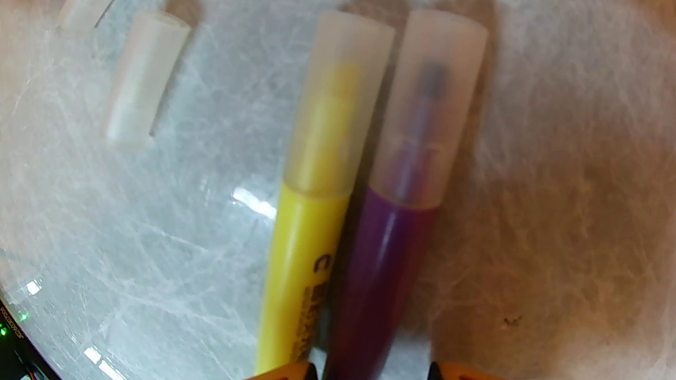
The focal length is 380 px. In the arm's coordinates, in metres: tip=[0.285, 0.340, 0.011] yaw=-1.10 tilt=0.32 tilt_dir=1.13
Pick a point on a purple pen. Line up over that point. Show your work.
Purple pen: pixel (387, 251)
Going straight down, the gripper lands at: (370, 368)
Error right in the image ≈ 0.005 m
Error up in the image ≈ 0.038 m
Image right, in the arm's axes = (cos(yaw), sin(yaw)) = (cos(-1.10), sin(-1.10)) = (0.454, -0.891)
Image up, in the arm's axes = (-sin(yaw), cos(yaw)) = (0.891, 0.454)
Move = error right × image right + error up × image up = 0.005 × (0.454, -0.891) + 0.038 × (0.891, 0.454) = (0.036, 0.013) m
New position = tip + move = (0.285, 0.340) + (0.036, 0.013) = (0.321, 0.353) m
Distance to move = √(0.036² + 0.013²) = 0.038 m
Lined up before moving (within 0.02 m)? 0.038 ≥ 0.02, so no
